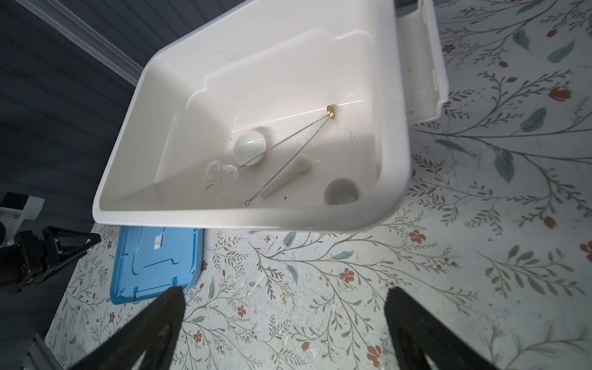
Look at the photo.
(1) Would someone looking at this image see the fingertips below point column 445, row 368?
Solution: No.
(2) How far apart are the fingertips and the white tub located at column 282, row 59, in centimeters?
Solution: 27.0 cm.
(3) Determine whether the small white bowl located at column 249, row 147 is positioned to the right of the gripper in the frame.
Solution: No.
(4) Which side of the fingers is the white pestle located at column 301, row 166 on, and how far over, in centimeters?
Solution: Right by 2.8 cm.
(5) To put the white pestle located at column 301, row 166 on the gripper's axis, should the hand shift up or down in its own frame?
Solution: Down.
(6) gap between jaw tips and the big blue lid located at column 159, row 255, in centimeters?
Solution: 41.9 cm.
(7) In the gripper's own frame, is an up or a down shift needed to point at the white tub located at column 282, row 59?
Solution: Up.
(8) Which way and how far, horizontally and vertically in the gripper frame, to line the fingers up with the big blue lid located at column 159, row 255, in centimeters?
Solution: Left by 24.9 cm and down by 22.6 cm.
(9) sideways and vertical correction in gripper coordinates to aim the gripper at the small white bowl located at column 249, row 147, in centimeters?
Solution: Left by 5.9 cm and down by 3.1 cm.
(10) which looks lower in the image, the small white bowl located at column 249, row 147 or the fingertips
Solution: The fingertips.
